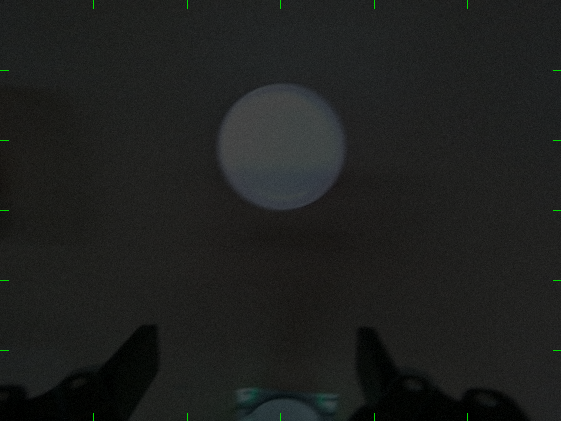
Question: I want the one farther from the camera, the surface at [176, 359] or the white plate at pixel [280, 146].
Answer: surface at [176, 359]

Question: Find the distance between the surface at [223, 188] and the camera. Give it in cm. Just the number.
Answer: 54.3

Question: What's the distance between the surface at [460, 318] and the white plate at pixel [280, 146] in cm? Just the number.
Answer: 42.8

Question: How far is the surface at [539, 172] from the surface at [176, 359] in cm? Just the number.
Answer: 69.7

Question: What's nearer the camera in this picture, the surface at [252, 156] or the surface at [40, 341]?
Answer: surface at [252, 156]

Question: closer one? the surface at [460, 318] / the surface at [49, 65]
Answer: surface at [49, 65]

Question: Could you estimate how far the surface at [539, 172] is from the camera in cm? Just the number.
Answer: 50.9

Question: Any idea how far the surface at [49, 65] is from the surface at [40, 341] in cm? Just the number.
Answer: 50.8

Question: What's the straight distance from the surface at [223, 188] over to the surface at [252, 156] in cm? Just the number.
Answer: 7.0

